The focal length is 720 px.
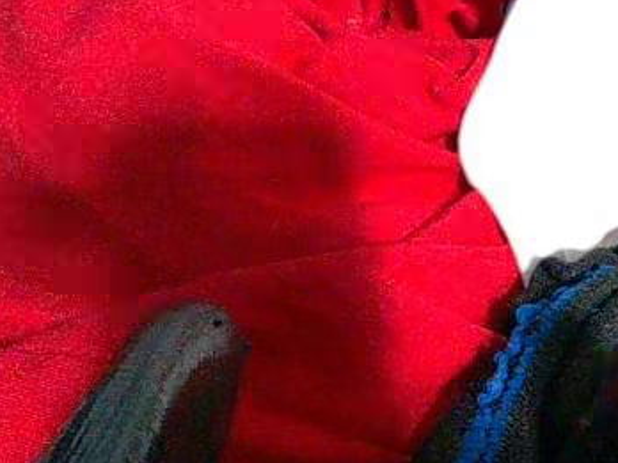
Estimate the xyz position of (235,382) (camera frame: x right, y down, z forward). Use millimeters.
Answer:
(-10, 21, 100)

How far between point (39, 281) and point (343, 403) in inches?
2.42

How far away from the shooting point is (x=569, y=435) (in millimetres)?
99

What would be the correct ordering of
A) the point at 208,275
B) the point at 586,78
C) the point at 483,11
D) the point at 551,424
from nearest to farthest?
1. the point at 551,424
2. the point at 208,275
3. the point at 586,78
4. the point at 483,11

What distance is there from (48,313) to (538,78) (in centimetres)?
11.1

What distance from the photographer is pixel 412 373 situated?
11.6 cm

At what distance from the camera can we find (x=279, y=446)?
4.34 inches

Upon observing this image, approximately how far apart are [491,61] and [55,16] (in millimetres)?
92

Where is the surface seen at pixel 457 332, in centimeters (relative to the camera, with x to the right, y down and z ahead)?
(2.6, 1.8, 12.1)

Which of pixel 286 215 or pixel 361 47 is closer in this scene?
pixel 286 215

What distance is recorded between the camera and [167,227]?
0.14 m

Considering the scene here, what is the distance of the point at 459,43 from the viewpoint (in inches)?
6.75

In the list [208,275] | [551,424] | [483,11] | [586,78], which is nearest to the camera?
[551,424]

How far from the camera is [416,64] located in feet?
0.54

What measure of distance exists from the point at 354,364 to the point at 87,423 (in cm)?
5.5

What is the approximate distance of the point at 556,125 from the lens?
0.15m

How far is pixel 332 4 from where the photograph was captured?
0.18 meters

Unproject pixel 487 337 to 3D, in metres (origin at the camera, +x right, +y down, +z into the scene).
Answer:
(0.031, 0.019, 0.121)

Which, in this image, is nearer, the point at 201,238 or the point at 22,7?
the point at 201,238

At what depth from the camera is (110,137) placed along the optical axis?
139 mm

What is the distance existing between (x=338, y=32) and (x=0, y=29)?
7.1 centimetres

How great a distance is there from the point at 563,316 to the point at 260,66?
7.9 centimetres

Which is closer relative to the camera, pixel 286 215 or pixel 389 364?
pixel 389 364
